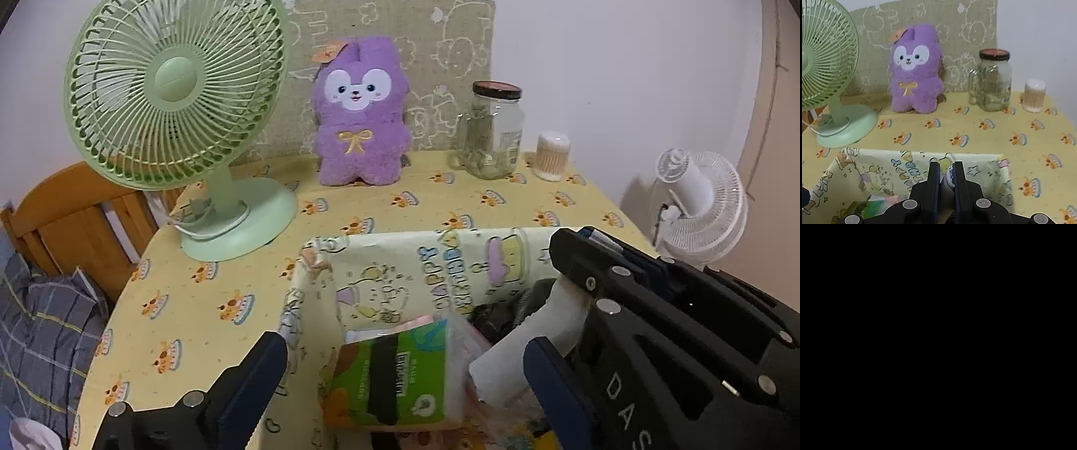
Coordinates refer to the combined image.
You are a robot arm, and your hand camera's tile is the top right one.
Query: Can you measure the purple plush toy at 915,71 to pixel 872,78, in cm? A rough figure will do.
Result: The distance is about 20 cm.
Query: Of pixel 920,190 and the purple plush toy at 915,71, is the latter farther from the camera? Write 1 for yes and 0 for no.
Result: 1
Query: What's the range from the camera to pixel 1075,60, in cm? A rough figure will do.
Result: Roughly 45 cm.
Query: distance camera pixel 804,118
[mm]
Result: Depth: 606 mm.
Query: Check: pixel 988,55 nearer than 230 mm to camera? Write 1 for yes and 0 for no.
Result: 0
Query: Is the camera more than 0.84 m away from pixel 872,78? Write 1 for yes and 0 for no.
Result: 0
